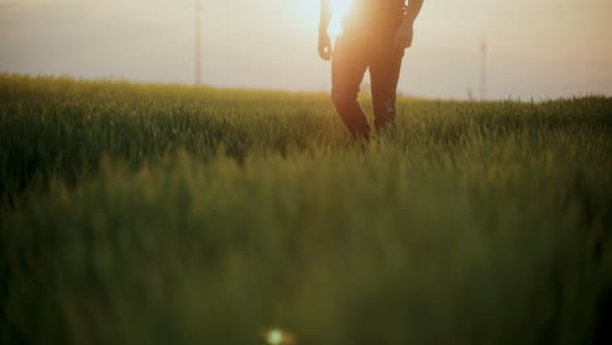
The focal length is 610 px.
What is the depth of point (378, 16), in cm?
414.3
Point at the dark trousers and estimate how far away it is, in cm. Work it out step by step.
Position in the image: (353, 72)
Edge pixels: (362, 137), (369, 30)
Span in pixels = sqrt((369 - 362)^2 + (137 - 30)^2) = 107 px
Real span ≈ 75.0 cm
Distance from the camera = focal length * real span / span in pixels = 610 * 75.0 / 107 = 427.6 cm
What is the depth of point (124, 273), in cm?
195.4
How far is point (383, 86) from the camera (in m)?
4.307
